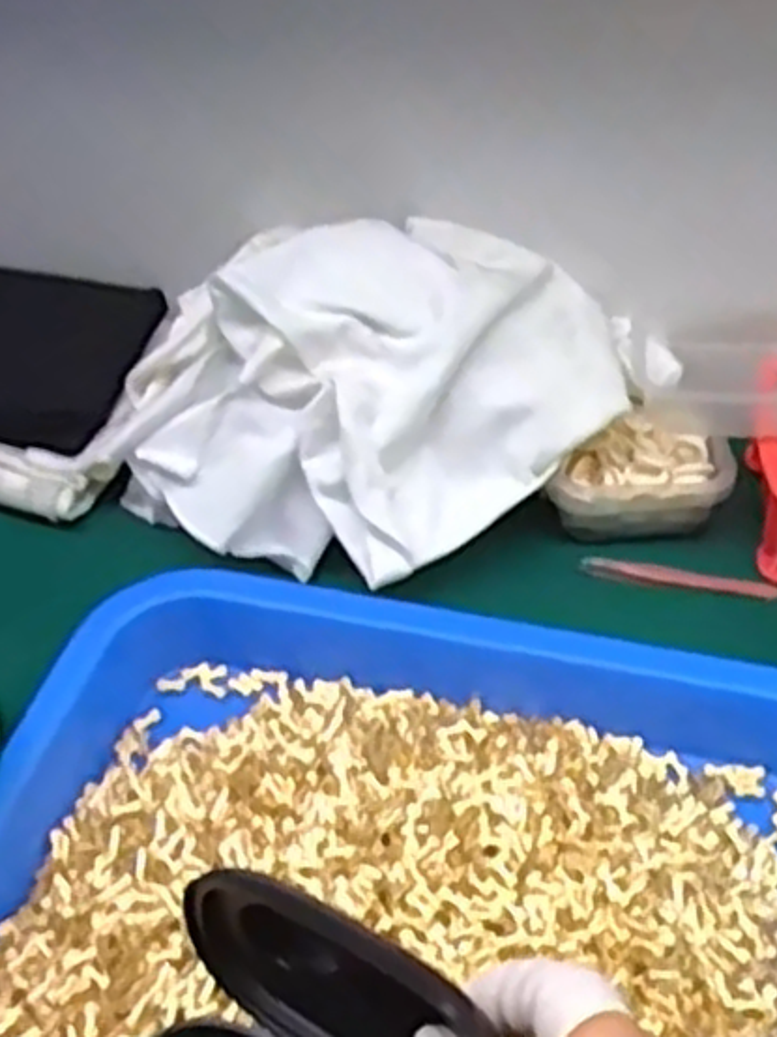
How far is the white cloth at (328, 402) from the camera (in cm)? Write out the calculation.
Edges: (124, 402), (629, 402)
Real span ~ 21.9 cm
Span in the image = 629 - 124 = 505 px
Focal length ~ 1230 px
Distance from the camera = focal length * real span / span in the image = 1230 * 21.9 / 505 = 53.3 cm
